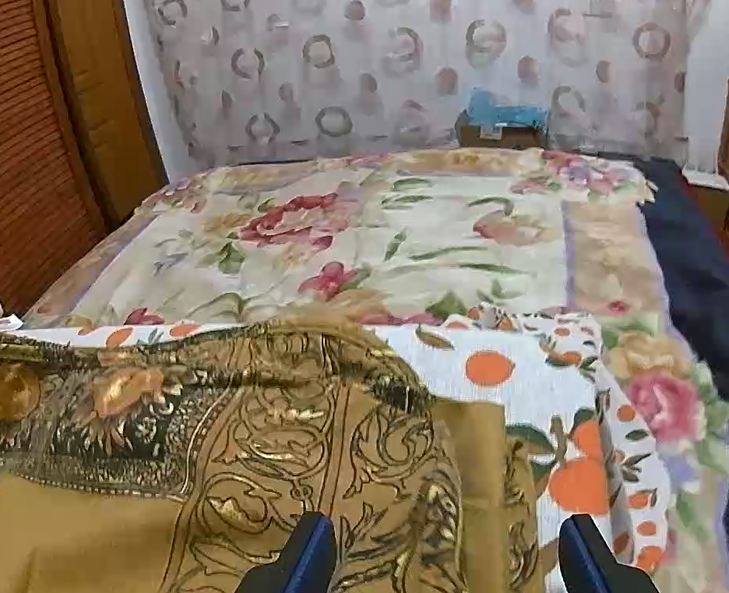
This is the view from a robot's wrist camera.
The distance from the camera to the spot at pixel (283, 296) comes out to thirty-one inches.
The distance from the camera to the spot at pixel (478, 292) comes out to twenty-eight inches.
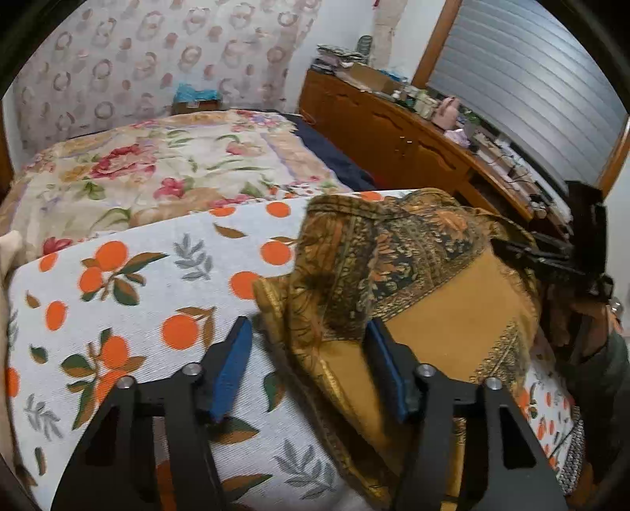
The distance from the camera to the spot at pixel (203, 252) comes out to six inches.
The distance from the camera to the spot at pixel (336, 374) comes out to four inches.
